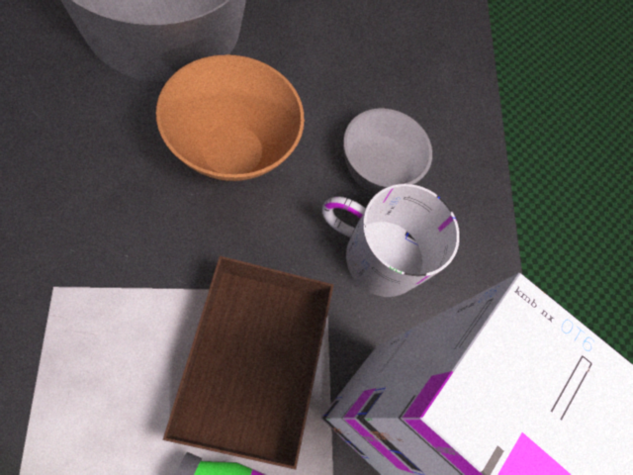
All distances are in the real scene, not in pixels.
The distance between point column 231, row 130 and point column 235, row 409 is 11.2 inches.
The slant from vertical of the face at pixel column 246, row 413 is 90 deg.
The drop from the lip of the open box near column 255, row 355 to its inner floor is 1.7 inches.
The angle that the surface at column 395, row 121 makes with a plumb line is 14 deg.
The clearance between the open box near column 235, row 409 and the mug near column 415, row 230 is 1.3 inches.
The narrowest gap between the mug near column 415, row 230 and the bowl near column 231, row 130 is 2.1 inches.
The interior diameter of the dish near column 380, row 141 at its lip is 3.5 inches.
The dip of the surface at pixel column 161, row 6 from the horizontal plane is 0 deg.
